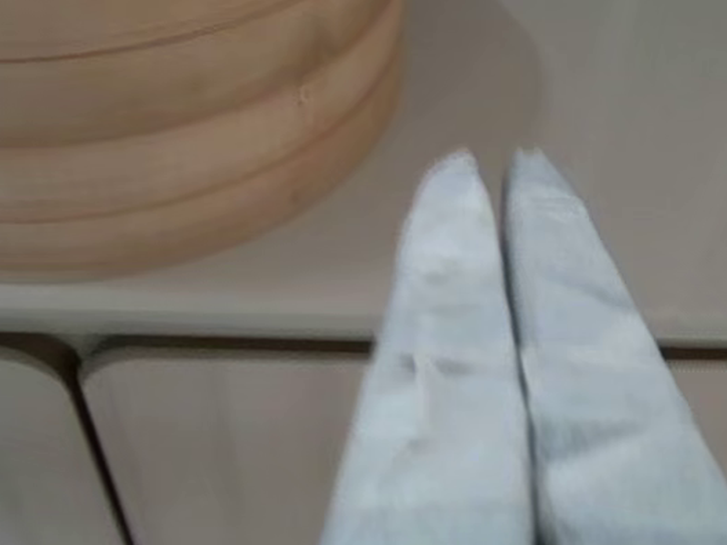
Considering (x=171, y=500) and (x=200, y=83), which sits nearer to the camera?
(x=200, y=83)

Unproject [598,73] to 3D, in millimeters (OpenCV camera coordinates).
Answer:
(117, -99, 432)

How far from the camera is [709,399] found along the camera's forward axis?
367 millimetres

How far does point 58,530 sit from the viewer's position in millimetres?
455

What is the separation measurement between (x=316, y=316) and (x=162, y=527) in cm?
18.3

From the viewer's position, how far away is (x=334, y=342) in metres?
0.347

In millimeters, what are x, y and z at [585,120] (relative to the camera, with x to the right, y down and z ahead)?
(104, -71, 409)

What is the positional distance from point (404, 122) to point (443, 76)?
0.041m

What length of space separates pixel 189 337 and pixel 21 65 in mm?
128

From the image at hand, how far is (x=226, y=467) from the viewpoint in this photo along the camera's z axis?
16.30 inches

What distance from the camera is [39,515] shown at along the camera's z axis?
444 millimetres

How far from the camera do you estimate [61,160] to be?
29.9cm

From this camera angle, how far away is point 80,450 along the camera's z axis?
403mm

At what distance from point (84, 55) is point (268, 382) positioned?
0.498 ft

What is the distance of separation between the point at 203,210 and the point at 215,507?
0.173 m

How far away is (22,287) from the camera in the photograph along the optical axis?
1.116 ft

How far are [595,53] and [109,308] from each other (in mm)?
269

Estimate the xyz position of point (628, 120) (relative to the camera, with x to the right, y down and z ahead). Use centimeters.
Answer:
(12.5, -7.1, 40.9)

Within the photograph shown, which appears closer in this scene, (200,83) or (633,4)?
(200,83)

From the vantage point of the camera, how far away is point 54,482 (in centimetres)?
42.2
